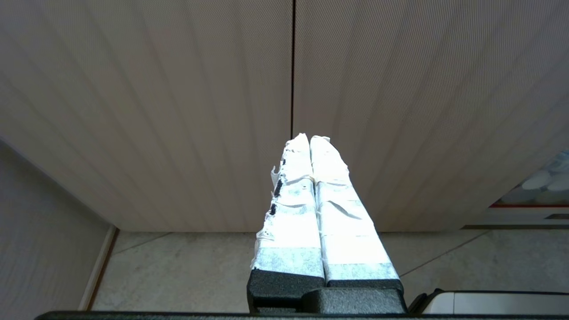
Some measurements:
Compared with point (122, 209), is point (469, 243) farther from the camera? True or false?

True

Compared with point (233, 289), is point (203, 162) farther from the camera? True or false?

False

Compared with point (207, 179), is point (551, 224) farther from the camera? True or false?

True

I'd like the distance from the camera to point (470, 130). Report lengths in cm. Leave out the unit.

39

If you stretched a string from point (469, 243) straight to point (207, 179), how long would it be (cm)? Leave out the unit.

68

How far apart are point (551, 224) and point (203, 162) in real space, point to point (cm)? Leave out the unit.

85

